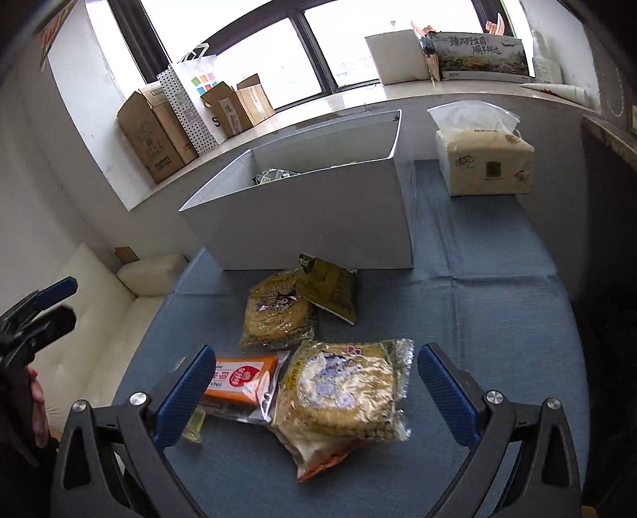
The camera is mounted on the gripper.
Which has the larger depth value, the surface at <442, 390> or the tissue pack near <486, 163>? tissue pack near <486, 163>
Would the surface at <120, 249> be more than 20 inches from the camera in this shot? yep
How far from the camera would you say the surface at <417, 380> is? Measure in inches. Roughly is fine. 6
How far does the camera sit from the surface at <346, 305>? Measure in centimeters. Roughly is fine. 22
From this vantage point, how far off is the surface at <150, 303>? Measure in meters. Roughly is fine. 0.95
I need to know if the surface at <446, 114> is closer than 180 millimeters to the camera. nope
